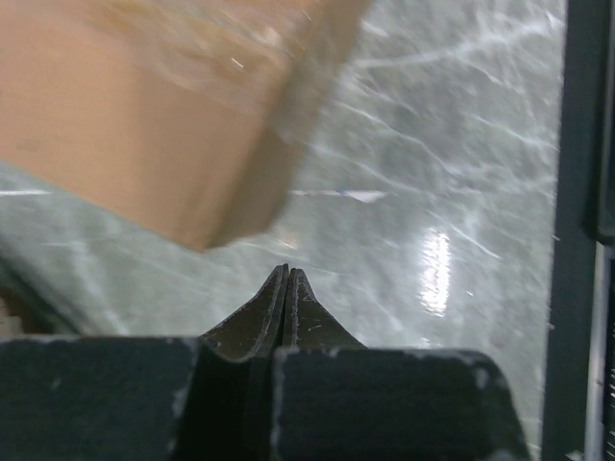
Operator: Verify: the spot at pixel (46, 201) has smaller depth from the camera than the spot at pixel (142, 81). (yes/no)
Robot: no
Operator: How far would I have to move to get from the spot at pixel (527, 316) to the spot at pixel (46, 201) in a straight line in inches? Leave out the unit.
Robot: 12.9
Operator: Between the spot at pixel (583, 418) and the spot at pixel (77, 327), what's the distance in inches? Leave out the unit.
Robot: 13.5
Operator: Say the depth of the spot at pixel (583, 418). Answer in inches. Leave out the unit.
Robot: 9.4
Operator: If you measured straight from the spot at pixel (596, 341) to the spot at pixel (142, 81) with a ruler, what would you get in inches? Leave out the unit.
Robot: 11.4
